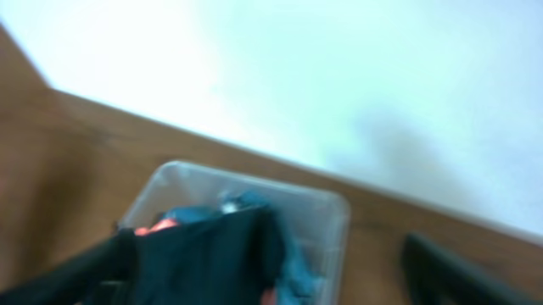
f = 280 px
The separation between the fingertips and the navy garment at [206, 263] measures 23.2 centimeters.
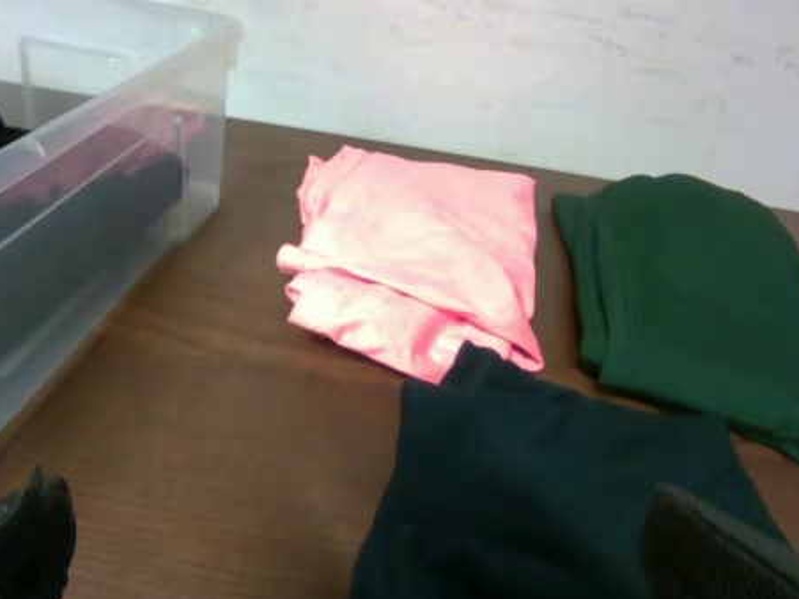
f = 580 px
The separation between the fingertips and the green garment at [705, 328] measures 32.2 centimeters.
